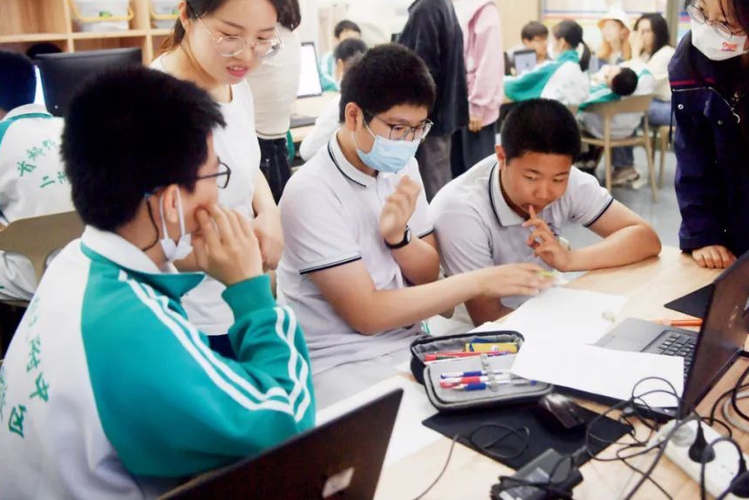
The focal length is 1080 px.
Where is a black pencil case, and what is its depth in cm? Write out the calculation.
Location: (476, 363)
Opposite edges: (411, 361), (552, 386)
Apparent span = √((552 − 411)² + (386 − 361)²) = 143 px
True span ≈ 23.6 cm
Distance from the camera = focal length × true span / apparent span = 1080 × 23.6 / 143 = 178.2 cm
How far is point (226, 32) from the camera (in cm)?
210.2
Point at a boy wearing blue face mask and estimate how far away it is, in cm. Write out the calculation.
Location: (372, 234)
Opposite edges: (362, 386), (384, 44)
Apparent span = √((384 − 362)² + (386 − 44)²) = 343 px
True span ≈ 68.2 cm
Distance from the camera = focal length × true span / apparent span = 1080 × 68.2 / 343 = 214.7 cm
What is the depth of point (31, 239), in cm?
255.5
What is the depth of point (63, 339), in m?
1.46
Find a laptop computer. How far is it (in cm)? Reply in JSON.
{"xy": [712, 328], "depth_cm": 160.6}
